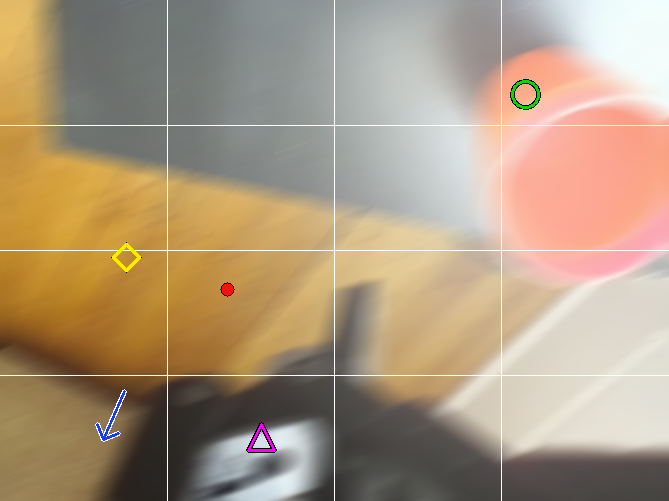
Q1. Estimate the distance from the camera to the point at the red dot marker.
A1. ~0.949 metres.

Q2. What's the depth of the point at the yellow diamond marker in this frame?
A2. ~0.930 metres.

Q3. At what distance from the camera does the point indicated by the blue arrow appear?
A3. ~0.939 metres.

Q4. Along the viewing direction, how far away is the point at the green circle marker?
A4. ~0.237 metres.

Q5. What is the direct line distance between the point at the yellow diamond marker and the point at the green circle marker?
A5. ~0.782 metres.

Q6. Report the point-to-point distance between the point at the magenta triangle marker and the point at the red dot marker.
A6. ~0.847 metres.

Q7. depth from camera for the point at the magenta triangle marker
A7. ~0.114 metres.

